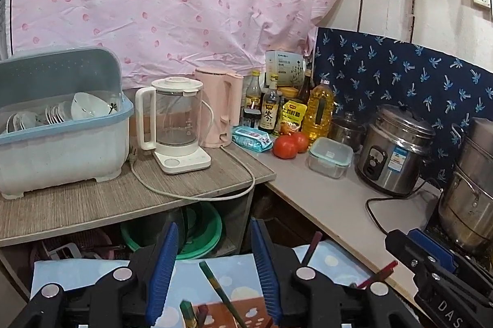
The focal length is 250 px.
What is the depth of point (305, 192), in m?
0.68
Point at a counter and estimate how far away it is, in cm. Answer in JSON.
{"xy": [327, 190], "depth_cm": 69.9}
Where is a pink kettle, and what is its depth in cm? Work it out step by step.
Pixel: (217, 108)
Opposite edges: (218, 68), (218, 147)
Apparent size = 147 − 68 = 79 px
Actual size ≈ 24.9 cm
Distance from the camera = focal length × actual size / apparent size = 250 × 24.9 / 79 = 78.8 cm
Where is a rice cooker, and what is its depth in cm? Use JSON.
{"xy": [392, 149], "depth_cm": 62.6}
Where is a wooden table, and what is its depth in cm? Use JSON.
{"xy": [115, 198], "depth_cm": 53.6}
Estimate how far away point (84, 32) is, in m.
0.59
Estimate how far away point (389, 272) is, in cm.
22.5
